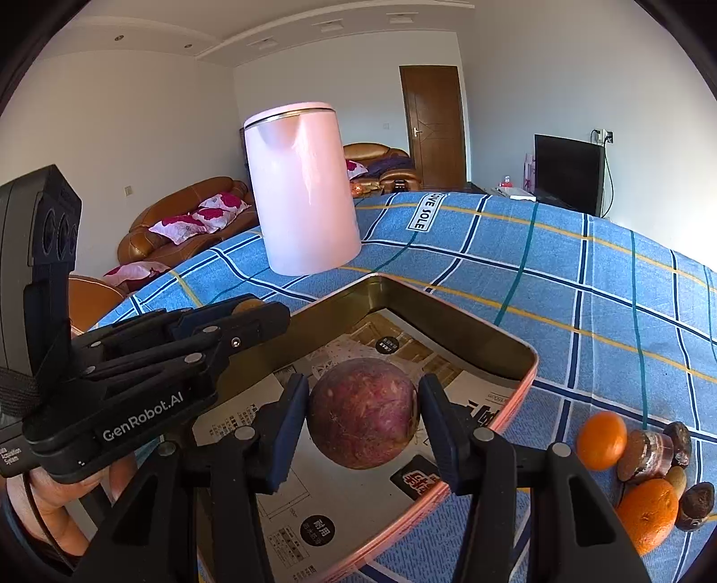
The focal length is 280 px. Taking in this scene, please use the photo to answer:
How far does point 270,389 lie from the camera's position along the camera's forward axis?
0.19 m

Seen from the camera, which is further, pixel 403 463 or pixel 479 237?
pixel 479 237

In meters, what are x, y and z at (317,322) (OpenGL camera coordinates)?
(-0.034, -0.011, -0.212)

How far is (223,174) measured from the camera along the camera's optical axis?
3.19 meters

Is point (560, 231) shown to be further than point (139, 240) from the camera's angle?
No

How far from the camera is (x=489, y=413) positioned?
0.15 m

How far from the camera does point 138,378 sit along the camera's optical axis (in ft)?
0.23

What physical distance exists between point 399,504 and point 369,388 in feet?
0.25

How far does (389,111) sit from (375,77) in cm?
60.0

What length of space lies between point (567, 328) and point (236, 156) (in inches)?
176.90

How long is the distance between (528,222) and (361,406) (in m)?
0.33

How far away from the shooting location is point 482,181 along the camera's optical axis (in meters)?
3.30

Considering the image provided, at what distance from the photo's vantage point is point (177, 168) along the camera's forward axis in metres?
2.37

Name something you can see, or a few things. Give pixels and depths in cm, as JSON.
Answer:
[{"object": "round purple passion fruit", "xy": [364, 419], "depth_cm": 9.4}, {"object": "tin", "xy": [456, 311], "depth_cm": 17.5}]

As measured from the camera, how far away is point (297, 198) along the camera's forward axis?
0.978 feet

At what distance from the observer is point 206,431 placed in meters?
0.16

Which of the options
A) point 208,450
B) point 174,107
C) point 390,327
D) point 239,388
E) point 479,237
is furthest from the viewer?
point 174,107

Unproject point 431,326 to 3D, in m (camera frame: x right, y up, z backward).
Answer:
(0.053, -0.013, -0.206)
